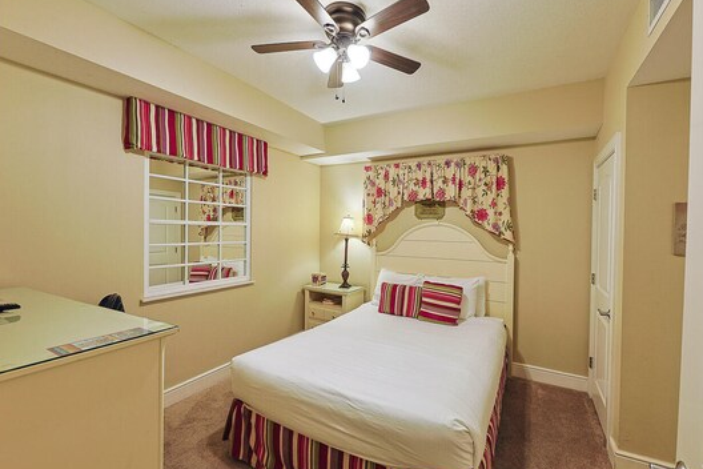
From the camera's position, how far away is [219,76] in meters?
2.57

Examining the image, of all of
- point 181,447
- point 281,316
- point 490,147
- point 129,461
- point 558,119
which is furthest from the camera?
point 281,316

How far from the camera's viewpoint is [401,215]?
12.0ft

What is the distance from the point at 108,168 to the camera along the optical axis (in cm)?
231

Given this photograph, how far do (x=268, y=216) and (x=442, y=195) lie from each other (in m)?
1.86

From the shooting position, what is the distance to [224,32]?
6.80 ft

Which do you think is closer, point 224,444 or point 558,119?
point 224,444

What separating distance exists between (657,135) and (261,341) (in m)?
3.58

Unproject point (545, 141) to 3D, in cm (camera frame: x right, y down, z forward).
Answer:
(180, -85, 286)

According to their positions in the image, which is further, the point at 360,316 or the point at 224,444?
the point at 360,316

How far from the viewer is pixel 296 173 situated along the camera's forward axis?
3888mm

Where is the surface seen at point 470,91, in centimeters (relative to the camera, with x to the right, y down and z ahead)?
(103, -122, 270)

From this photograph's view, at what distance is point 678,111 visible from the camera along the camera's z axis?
162 cm

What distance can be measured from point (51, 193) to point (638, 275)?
136 inches

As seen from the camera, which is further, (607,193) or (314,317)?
(314,317)

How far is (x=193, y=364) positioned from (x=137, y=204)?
1368 millimetres

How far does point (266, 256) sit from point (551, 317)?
2.88 meters

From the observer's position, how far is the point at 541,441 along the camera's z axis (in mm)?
2036

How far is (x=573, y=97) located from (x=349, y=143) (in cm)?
211

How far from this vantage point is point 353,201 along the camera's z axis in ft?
13.3

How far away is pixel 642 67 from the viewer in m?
1.54

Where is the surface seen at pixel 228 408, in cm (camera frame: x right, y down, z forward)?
(-94, 135, 257)

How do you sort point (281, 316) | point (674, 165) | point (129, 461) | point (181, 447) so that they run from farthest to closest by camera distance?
point (281, 316) → point (181, 447) → point (674, 165) → point (129, 461)
